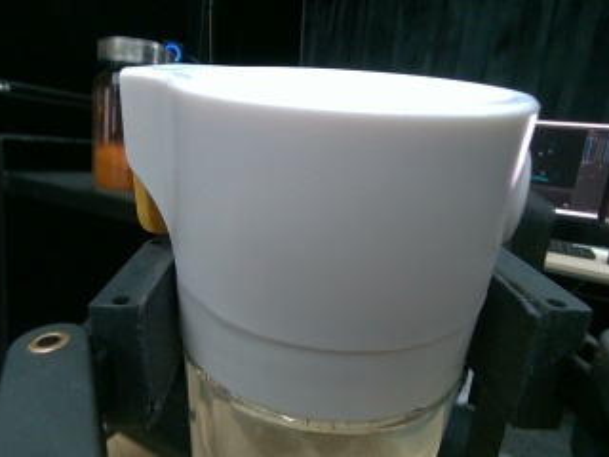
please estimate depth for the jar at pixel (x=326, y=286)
2.3 in

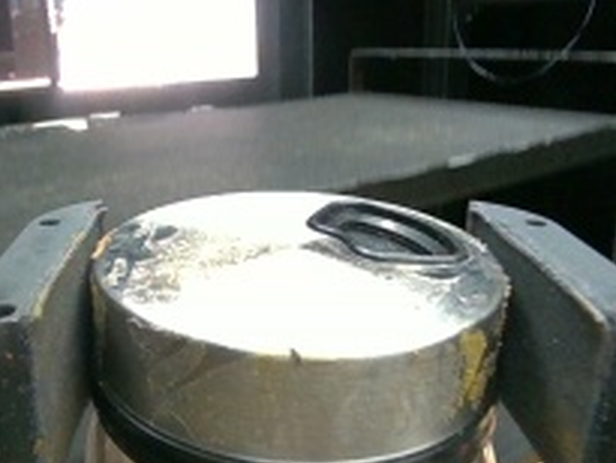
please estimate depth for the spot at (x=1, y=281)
3.0 in

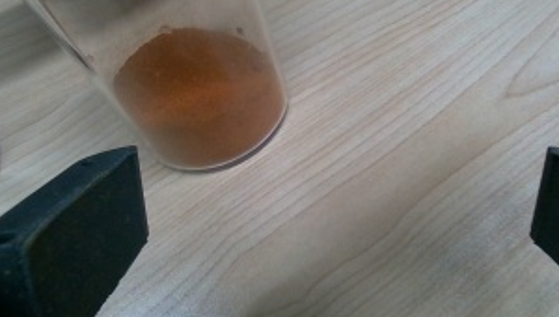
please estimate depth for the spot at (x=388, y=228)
4.6 in

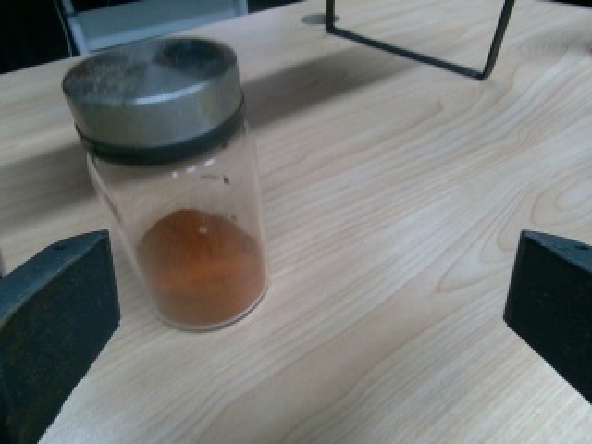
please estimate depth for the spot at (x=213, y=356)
5.9 in

